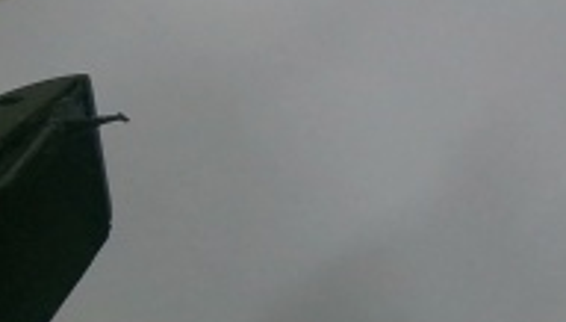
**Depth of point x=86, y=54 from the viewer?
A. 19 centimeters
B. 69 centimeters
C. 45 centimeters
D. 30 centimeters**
A.

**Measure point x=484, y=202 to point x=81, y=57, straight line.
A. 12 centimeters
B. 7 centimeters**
A.

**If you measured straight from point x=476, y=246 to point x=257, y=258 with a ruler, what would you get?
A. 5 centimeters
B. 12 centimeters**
A.

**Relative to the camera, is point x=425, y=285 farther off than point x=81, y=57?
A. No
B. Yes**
A.

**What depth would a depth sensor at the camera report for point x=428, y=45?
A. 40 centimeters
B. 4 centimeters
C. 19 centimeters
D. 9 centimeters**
C.

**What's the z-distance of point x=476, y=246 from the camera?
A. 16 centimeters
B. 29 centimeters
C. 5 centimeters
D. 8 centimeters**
A.

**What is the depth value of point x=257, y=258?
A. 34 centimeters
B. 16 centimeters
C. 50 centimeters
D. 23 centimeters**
B.

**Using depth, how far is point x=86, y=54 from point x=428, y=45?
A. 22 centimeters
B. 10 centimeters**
B.

